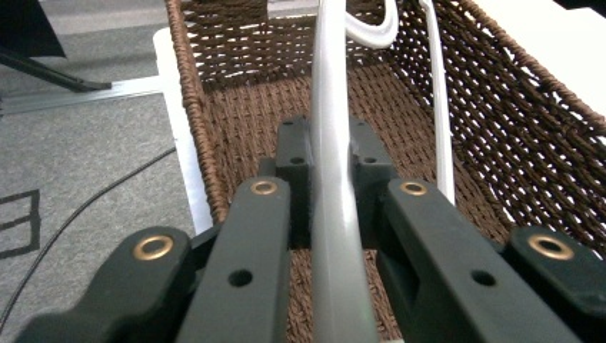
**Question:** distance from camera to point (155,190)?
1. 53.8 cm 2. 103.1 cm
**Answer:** 2

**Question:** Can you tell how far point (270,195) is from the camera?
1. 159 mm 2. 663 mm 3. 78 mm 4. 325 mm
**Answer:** 3

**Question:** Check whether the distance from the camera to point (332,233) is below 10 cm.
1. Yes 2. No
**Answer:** 1

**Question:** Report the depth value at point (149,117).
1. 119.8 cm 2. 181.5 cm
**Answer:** 1

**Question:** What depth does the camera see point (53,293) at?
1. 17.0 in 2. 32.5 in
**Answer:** 2

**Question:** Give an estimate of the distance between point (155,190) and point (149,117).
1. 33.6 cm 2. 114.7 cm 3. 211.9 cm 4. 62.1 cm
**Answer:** 1

